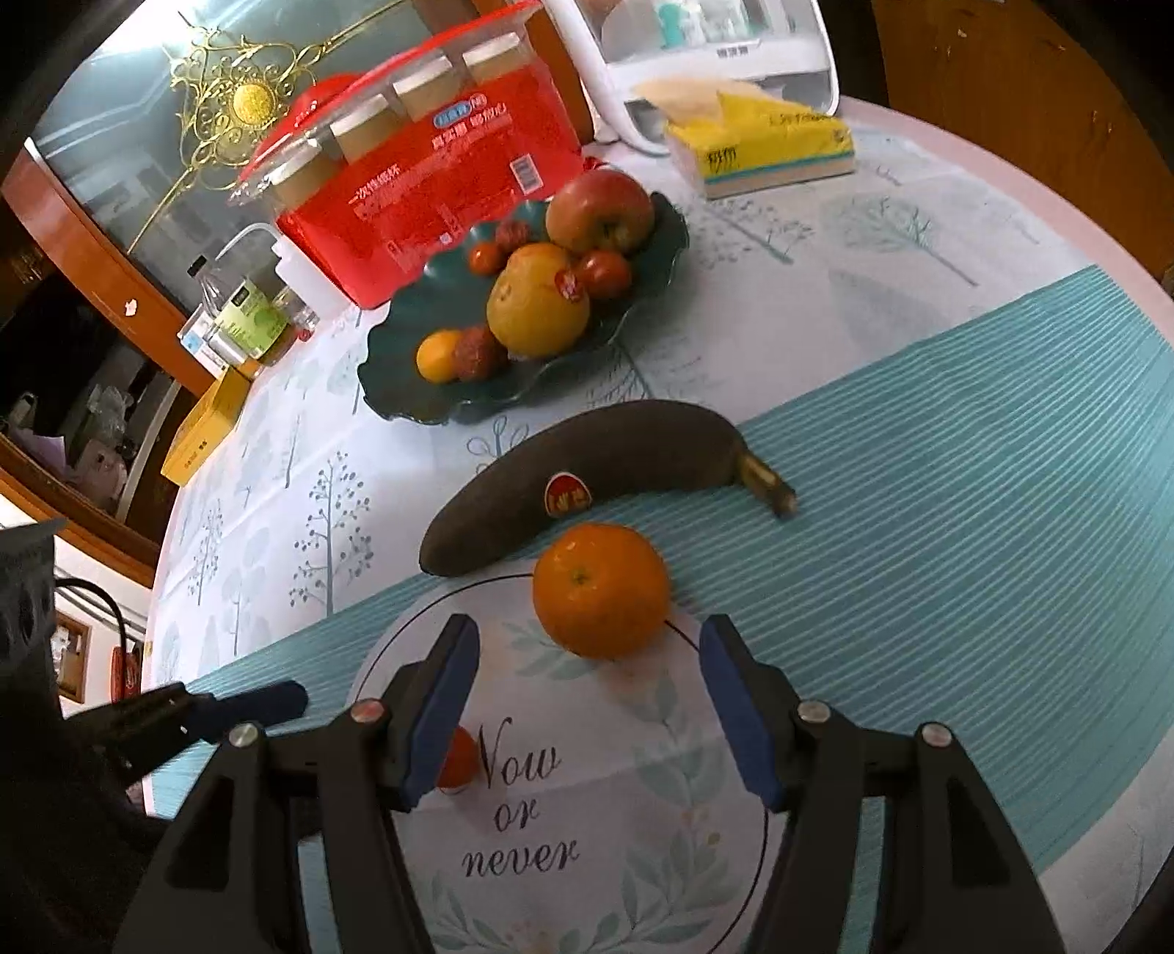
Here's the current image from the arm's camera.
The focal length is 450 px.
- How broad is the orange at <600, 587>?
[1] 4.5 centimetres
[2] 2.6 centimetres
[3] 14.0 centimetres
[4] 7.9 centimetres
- 1
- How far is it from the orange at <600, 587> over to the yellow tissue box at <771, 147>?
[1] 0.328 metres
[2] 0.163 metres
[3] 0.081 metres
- 1
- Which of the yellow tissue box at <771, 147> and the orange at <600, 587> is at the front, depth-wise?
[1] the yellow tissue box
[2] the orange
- 2
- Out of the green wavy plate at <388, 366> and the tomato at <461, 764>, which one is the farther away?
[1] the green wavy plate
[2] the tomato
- 1
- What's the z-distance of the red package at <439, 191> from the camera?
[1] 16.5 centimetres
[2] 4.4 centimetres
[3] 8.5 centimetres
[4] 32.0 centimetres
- 4
